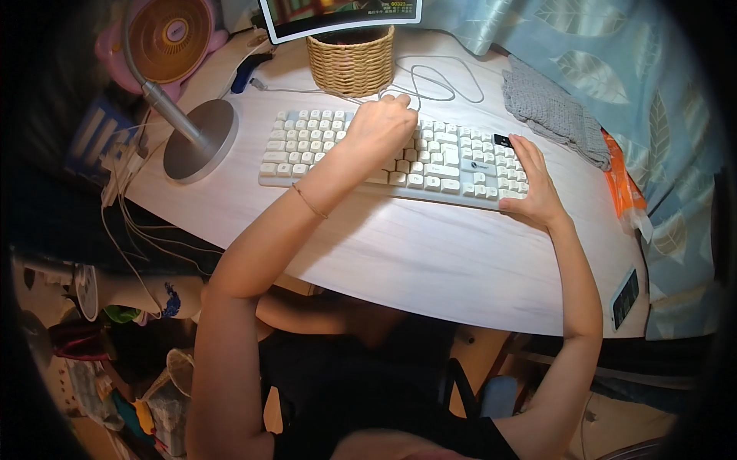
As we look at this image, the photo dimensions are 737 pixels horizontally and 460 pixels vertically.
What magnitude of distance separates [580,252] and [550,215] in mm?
84

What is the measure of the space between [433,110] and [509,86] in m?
0.205

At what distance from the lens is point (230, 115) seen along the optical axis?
329 mm

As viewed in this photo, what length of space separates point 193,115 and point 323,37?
321 mm

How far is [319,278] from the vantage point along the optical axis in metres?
0.292

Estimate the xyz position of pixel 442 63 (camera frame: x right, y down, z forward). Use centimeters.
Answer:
(15.0, -34.0, 38.7)

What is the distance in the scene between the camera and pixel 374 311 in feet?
1.688

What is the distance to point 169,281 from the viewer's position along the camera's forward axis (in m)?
0.625

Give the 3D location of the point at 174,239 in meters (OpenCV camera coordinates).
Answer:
(-0.433, 0.026, 0.384)

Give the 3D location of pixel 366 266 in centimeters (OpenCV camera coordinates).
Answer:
(-0.5, 5.0, 29.7)

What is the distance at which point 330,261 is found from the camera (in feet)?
0.969

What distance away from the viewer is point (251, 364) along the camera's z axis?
188 millimetres

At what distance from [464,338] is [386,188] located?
820 millimetres

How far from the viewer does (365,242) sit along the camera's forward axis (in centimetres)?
30.0

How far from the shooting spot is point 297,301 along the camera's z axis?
1.582ft

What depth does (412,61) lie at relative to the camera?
385 millimetres

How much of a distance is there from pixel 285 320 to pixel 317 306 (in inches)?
3.22
